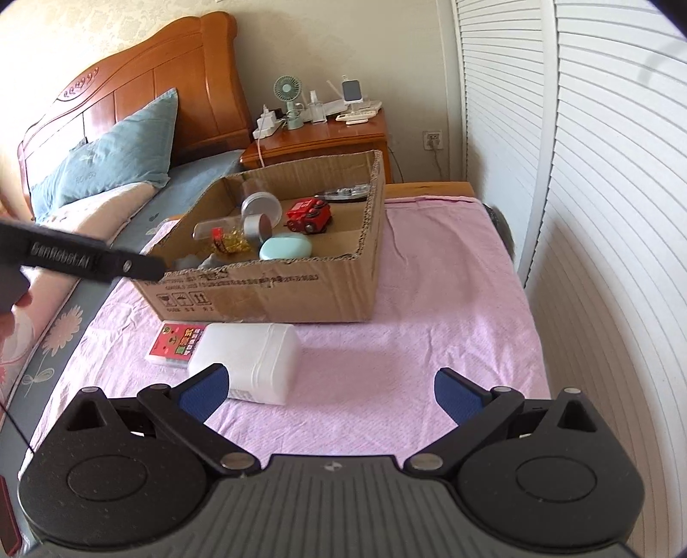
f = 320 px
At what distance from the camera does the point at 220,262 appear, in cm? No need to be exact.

About 32cm.

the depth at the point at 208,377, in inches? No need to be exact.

Estimated at 4in.

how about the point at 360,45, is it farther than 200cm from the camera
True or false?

False.

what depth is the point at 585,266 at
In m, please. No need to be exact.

The depth is 0.38m.

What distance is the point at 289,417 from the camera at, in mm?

Depth: 237mm.

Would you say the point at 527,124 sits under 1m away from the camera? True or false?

True.

